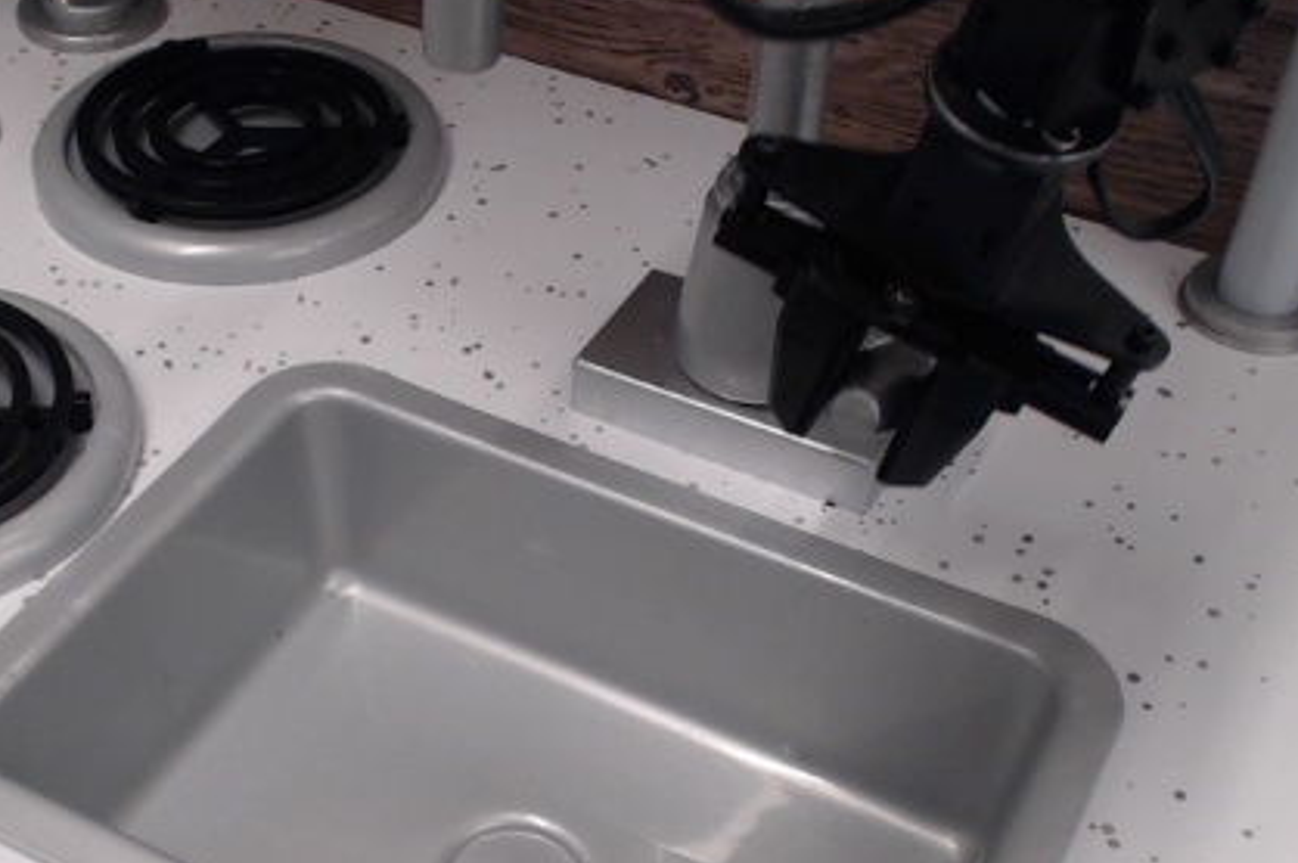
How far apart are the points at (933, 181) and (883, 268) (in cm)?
4.3
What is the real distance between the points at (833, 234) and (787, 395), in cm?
4.4
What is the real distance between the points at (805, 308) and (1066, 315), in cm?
5.8
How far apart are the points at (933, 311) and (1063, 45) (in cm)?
8.5
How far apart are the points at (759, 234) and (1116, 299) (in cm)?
8.0
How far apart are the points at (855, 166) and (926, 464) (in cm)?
7.2
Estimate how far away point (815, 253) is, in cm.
42.9
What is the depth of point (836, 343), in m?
0.440
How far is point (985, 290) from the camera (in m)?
0.406
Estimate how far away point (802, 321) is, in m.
0.435
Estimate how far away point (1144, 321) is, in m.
0.411
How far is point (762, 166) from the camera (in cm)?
42.2
